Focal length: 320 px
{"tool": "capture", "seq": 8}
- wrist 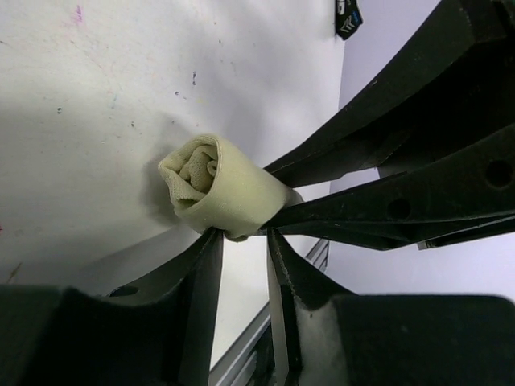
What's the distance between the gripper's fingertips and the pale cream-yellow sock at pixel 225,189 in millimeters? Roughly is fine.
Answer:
40 millimetres
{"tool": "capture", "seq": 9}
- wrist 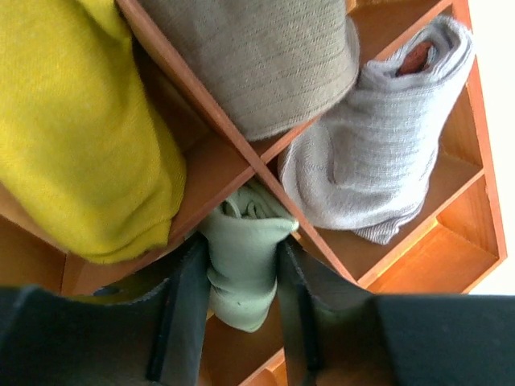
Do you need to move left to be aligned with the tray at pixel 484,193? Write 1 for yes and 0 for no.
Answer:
0
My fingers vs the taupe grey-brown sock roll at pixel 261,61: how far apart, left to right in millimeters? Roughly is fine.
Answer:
7 millimetres right
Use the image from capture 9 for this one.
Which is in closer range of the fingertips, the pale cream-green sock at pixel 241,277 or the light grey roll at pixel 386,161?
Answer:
The pale cream-green sock
